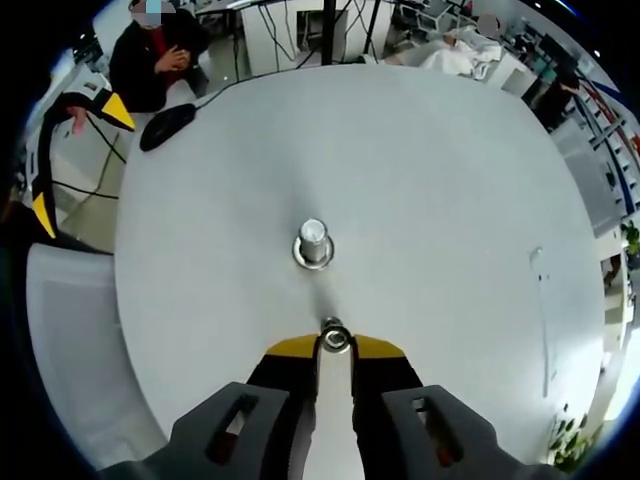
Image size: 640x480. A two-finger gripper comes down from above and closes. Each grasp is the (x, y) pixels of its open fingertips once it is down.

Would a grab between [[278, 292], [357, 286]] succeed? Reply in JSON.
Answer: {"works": false, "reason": "misses"}

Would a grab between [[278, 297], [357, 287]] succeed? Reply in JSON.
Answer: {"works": false, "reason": "misses"}

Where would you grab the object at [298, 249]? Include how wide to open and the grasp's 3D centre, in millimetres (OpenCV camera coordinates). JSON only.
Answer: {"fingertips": [[287, 248], [339, 245]], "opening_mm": 39, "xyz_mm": [-11, 2, 158]}

